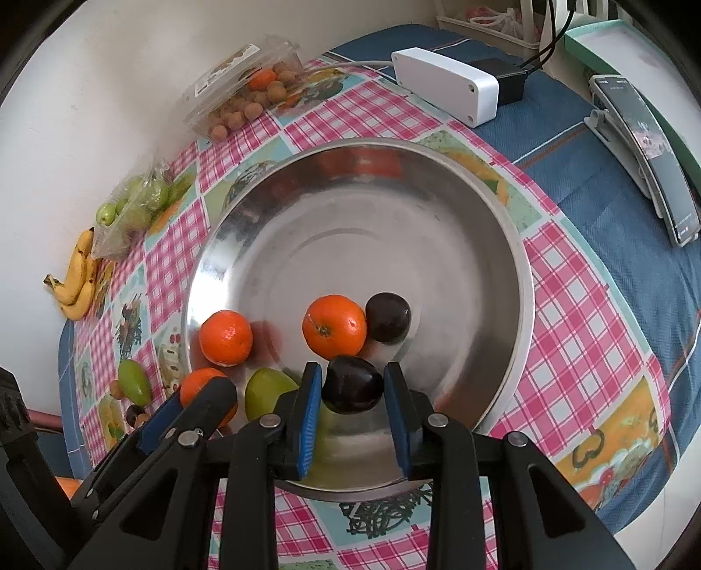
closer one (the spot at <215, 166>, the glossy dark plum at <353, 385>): glossy dark plum at <353, 385>
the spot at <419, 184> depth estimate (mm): 160
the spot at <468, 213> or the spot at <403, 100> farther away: spot at <403, 100>
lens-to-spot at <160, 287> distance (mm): 252
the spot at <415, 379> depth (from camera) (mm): 144
